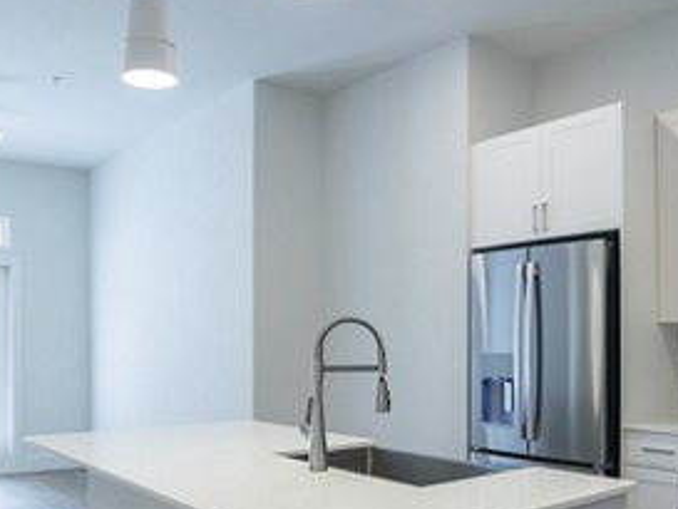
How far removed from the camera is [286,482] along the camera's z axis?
202cm

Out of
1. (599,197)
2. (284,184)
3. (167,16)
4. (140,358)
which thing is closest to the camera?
(167,16)

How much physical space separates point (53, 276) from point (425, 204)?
455 cm

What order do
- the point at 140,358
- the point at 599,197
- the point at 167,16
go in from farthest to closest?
the point at 140,358 → the point at 599,197 → the point at 167,16

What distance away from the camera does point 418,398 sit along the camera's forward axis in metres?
4.35

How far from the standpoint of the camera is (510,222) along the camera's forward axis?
390 centimetres

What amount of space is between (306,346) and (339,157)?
133 centimetres

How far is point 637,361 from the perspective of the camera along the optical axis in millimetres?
3398

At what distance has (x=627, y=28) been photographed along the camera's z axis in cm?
420

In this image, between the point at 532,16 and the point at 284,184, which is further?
the point at 284,184

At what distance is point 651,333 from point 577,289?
46 cm

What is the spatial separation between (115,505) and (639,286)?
2.52 metres

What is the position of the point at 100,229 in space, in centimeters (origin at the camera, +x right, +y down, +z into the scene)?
(-234, -22, 743)

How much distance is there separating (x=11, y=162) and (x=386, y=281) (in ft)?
14.6

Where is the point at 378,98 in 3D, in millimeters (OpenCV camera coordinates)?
(261, -986, 4911)

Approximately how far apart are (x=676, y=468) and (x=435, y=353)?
5.00 feet

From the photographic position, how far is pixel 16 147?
6.89m

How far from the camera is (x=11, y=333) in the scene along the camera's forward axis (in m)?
7.17

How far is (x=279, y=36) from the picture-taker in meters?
4.39

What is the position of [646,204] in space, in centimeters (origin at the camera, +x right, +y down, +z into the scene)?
(148, -23, 356)

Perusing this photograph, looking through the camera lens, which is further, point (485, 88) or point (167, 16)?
point (485, 88)

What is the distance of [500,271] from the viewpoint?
383 centimetres

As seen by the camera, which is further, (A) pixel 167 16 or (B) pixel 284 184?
(B) pixel 284 184
